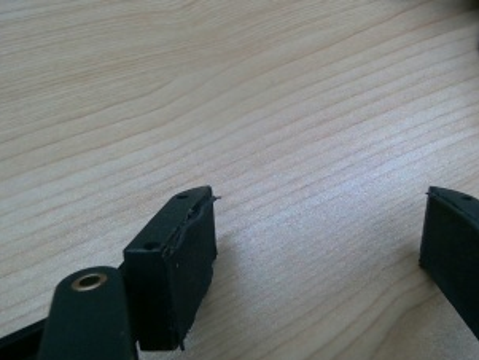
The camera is 0.103 metres above the table.
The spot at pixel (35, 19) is 0.000 metres above the table.
